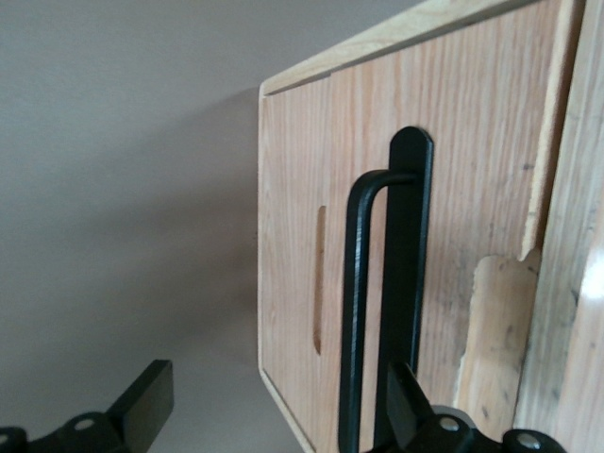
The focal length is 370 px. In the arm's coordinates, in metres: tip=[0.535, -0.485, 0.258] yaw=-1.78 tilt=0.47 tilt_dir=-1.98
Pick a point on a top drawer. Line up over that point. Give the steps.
Top drawer: pixel (462, 188)
Where the gripper would land: (181, 224)
Error right in the picture ≈ 0.082 m
Error up in the picture ≈ 0.068 m
Picture right, in the arm's axes = (cos(yaw), sin(yaw)) = (cos(-1.78), sin(-1.78)) = (-0.208, -0.978)
Picture up, in the arm's axes = (-sin(yaw), cos(yaw)) = (0.978, -0.208)
Move = error right · picture right + error up · picture up = 0.082 · (-0.208, -0.978) + 0.068 · (0.978, -0.208) = (0.049, -0.094) m
Goal = tip + move = (0.535, -0.485) + (0.049, -0.094) = (0.584, -0.579) m
Length of the move = √(0.049² + (-0.094)²) = 0.106 m
Lined up already (within 0.02 m)? 0.106 ≥ 0.02, so no
